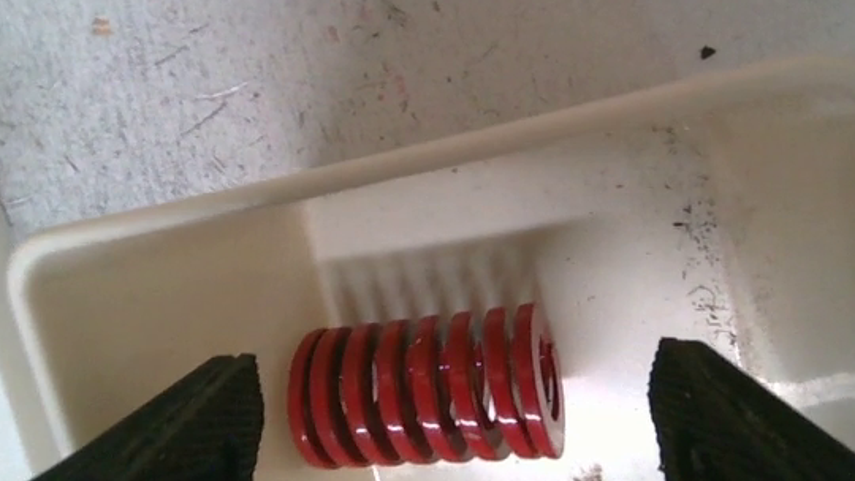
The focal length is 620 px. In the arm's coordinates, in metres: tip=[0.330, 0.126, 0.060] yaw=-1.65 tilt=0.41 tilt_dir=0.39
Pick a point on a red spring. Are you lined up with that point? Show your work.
Red spring: pixel (428, 394)
Going straight down, the gripper lands at: (476, 311)
Error right in the picture ~ -0.008 m
Error up in the picture ~ -0.013 m
Picture right, in the arm's axes = (cos(yaw), sin(yaw)) = (cos(-1.65), sin(-1.65)) = (-0.079, -0.997)
Picture up, in the arm's axes = (-sin(yaw), cos(yaw)) = (0.997, -0.079)
Move = error right * picture right + error up * picture up = -0.008 * (-0.079, -0.997) + (-0.013) * (0.997, -0.079) = (-0.012, 0.009) m
New position = tip + move = (0.330, 0.126) + (-0.012, 0.009) = (0.318, 0.135) m
Length of the move = sqrt((-0.012)**2 + 0.009**2) = 0.015 m
Lined up (within 0.02 m)? 0.015 < 0.02, so yes
